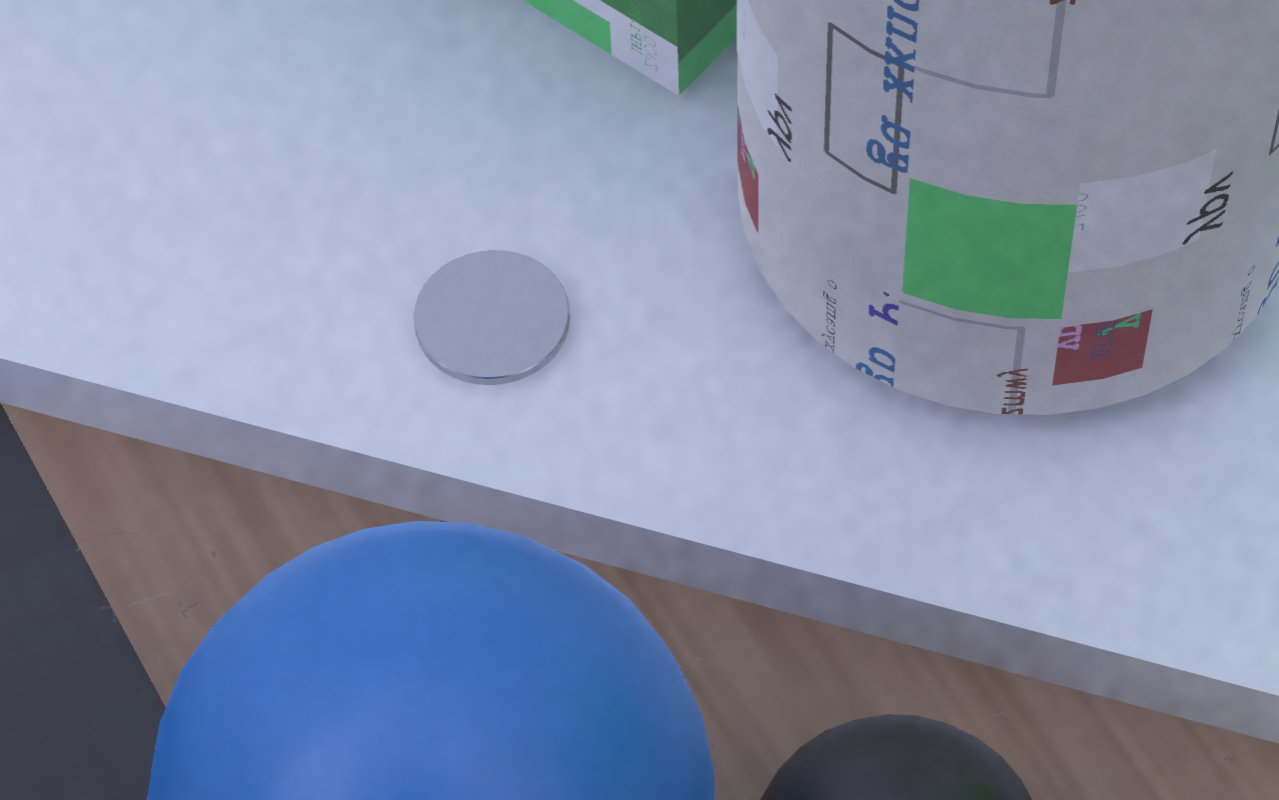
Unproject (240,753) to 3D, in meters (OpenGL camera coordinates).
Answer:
(-0.048, -0.042, -0.400)

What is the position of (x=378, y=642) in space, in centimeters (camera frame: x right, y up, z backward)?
(-3.1, -2.9, -40.0)

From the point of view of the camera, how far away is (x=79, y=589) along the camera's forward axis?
48.9 cm

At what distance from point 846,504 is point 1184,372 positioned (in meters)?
0.052

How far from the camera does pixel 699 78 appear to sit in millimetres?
519

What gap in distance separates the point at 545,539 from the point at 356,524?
2.9cm

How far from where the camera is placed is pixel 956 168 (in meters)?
0.432

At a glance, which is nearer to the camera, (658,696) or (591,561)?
(658,696)

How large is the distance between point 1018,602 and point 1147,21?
0.098 metres

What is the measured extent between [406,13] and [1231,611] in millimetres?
162

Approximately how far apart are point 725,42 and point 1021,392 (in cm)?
8.3

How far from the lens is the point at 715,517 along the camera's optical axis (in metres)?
0.476

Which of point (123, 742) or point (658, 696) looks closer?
point (658, 696)

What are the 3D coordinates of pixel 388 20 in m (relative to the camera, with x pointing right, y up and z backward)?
(-0.040, 0.060, -0.527)

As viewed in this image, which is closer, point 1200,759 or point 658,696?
point 658,696

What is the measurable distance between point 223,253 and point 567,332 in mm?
54

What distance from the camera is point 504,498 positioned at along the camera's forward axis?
48.1 centimetres

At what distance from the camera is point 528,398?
0.488m

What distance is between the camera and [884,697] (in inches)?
18.69

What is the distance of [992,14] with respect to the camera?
1.327 ft

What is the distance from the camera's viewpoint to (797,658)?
1.570ft
